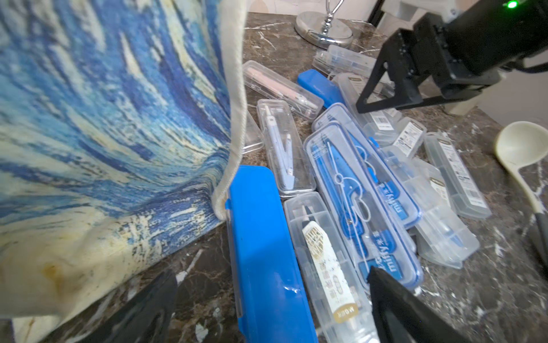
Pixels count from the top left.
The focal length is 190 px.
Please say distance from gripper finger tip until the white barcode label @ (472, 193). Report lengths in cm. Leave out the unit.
30.9
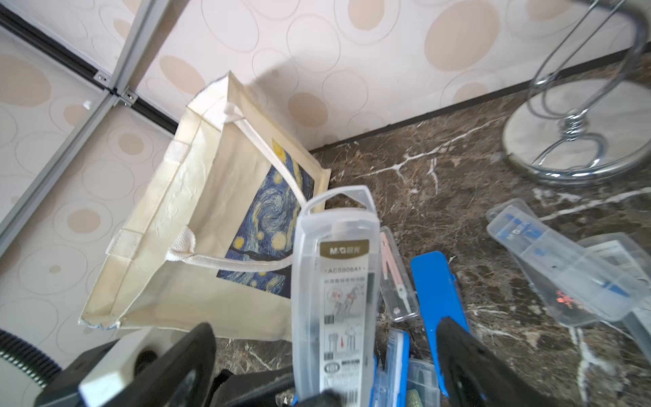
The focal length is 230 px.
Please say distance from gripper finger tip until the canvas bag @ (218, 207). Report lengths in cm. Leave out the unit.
23.7
